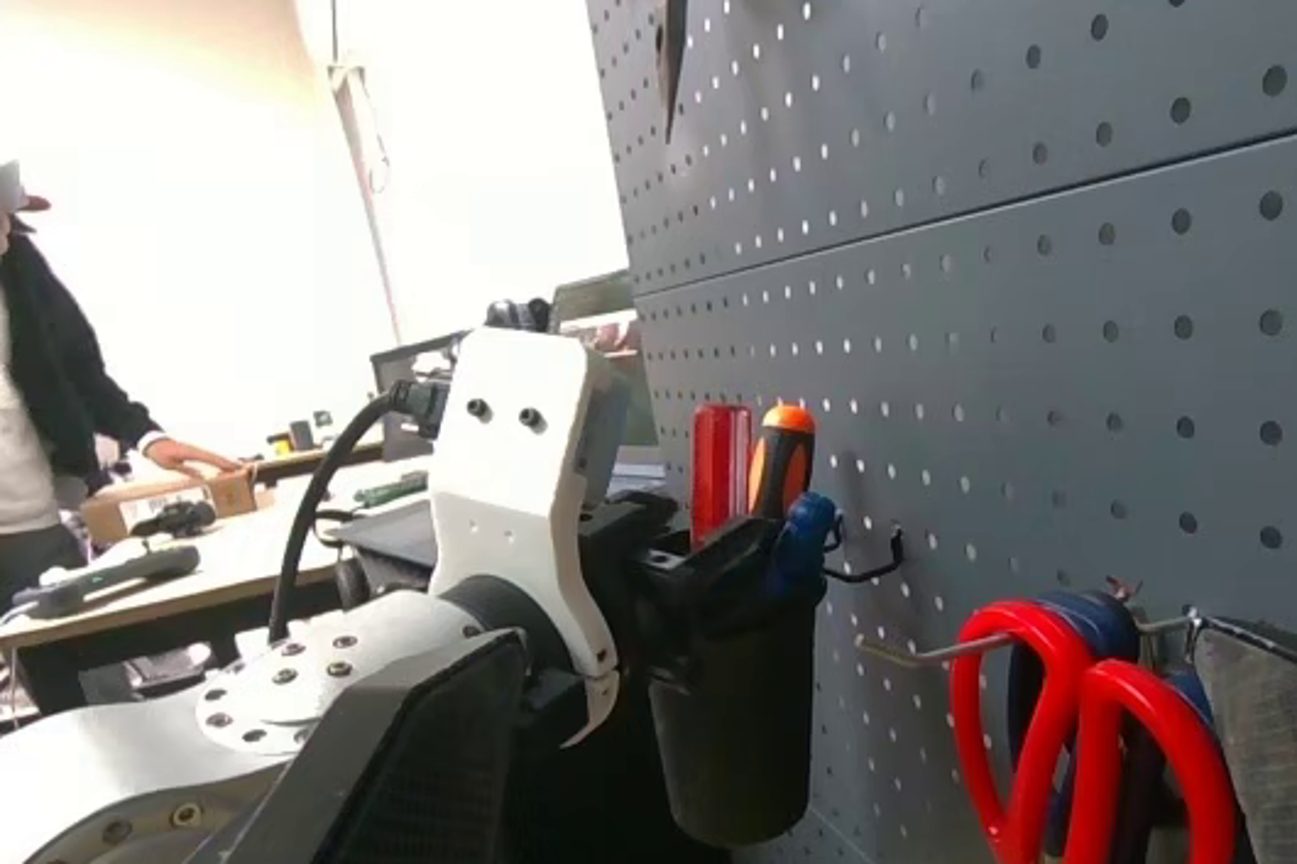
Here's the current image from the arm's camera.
Question: Can I get the width of the screwdriver @ (786, 444)? Answer in millimeters.
Answer: 22 millimeters

Question: I'm curious how long the screwdriver @ (786, 444) is. Answer in millimeters.
Answer: 41 millimeters

Question: Report the depth value at the screwdriver @ (786, 444). Answer in millimeters.
Answer: 347 millimeters

Question: For this image, determine the depth of the scissors @ (1102, 701). Answer in millimeters.
Answer: 237 millimeters

